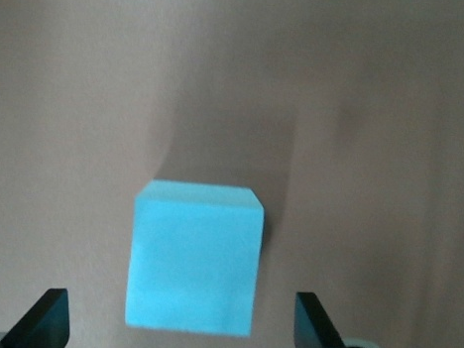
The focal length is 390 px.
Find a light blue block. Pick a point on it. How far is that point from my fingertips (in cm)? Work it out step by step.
Where the fingertips would meet: pixel (182, 311), depth ~ 16.4 cm
Light blue block: pixel (197, 233), depth ~ 17.2 cm
Forward = object depth - fingertip depth = 17.2 - 16.4 = 0.8 cm
Right of the fingertips ~ 0.6 cm
Down from the fingertips ~ -3.2 cm
Distance = sqrt(forward**2 + right**2 + down**2) = sqrt(0.8**2 + 0.6**2 + (-3.2)**2) = 3.4 cm
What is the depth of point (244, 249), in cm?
17.3
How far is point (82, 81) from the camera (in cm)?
22.4
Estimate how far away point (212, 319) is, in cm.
17.6
